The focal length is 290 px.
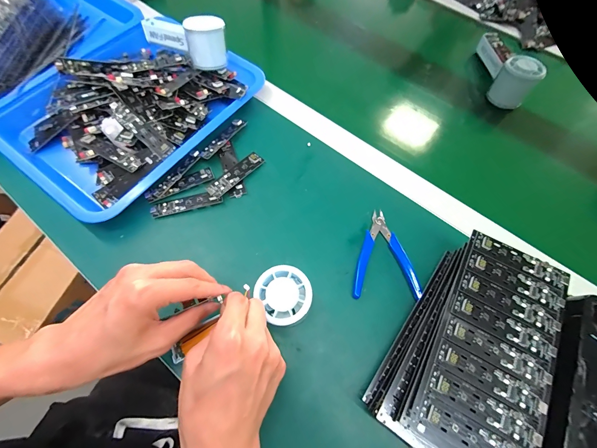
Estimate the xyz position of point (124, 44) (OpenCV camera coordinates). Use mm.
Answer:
(-289, -299, 479)

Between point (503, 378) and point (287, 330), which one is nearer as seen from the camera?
point (503, 378)

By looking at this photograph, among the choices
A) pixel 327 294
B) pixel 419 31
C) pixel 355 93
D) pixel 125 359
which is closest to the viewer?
pixel 125 359

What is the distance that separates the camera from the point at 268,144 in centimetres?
43.1

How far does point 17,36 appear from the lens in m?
0.436

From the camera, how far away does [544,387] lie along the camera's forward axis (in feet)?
0.821

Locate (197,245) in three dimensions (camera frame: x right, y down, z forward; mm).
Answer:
(-130, 27, 370)

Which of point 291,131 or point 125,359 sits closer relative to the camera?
point 125,359

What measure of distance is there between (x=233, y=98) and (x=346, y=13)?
3.307ft

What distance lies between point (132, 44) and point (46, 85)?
147 millimetres

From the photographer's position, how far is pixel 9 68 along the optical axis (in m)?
0.429

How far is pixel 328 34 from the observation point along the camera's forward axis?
1241mm

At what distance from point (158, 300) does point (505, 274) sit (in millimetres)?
329

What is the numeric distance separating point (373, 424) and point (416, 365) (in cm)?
7.9

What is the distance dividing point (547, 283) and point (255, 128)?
408mm

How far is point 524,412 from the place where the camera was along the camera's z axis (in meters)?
0.243

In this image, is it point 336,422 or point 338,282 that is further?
point 338,282

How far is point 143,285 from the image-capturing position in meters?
0.216

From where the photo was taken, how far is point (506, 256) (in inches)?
11.90

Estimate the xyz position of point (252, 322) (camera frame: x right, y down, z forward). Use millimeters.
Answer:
(-38, 82, 241)

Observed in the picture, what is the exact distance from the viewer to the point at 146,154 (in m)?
0.375

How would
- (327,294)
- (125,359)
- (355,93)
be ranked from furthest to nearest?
(355,93) → (327,294) → (125,359)

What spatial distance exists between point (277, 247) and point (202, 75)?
294 millimetres
